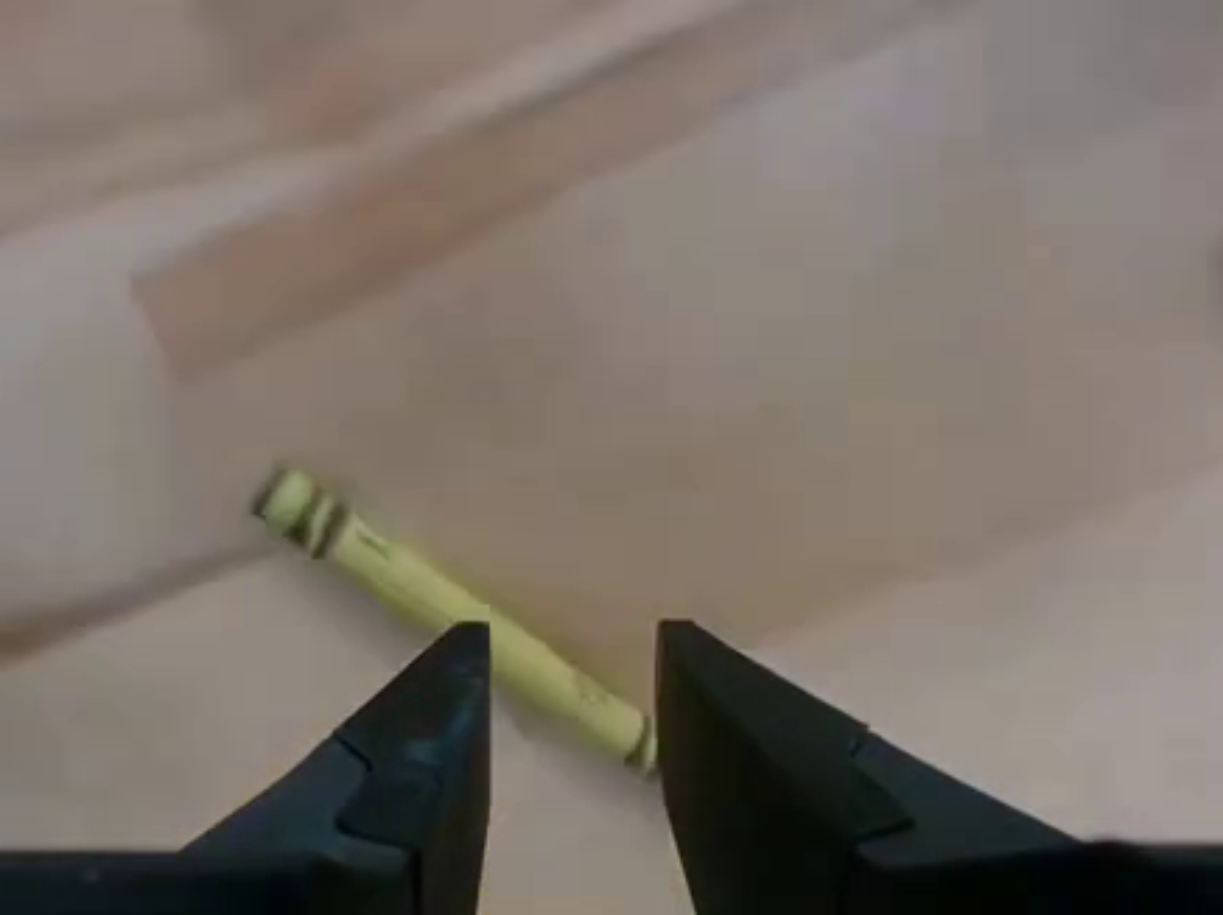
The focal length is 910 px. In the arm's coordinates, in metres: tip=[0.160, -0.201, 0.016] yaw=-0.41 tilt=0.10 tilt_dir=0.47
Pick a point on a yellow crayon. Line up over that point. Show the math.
Yellow crayon: pixel (437, 600)
Going straight down, the gripper lands at: (551, 587)
Offset right in the picture ~ -0.017 m
Offset up in the picture ~ 0.000 m
Picture right, in the arm's axes = (cos(yaw), sin(yaw)) = (cos(-0.41), sin(-0.41)) = (0.917, -0.399)
Picture up, in the arm's axes = (-sin(yaw), cos(yaw)) = (0.399, 0.917)
Move = offset right * picture right + offset up * picture up = -0.017 * (0.917, -0.399) + 0.000 * (0.399, 0.917) = (-0.016, 0.007) m
Target = tip + move = (0.160, -0.201) + (-0.016, 0.007) = (0.144, -0.194) m
Length of the move = sqrt((-0.016)**2 + 0.007**2) = 0.017 m
Already lined up (within 0.02 m)? 0.017 < 0.02, so yes
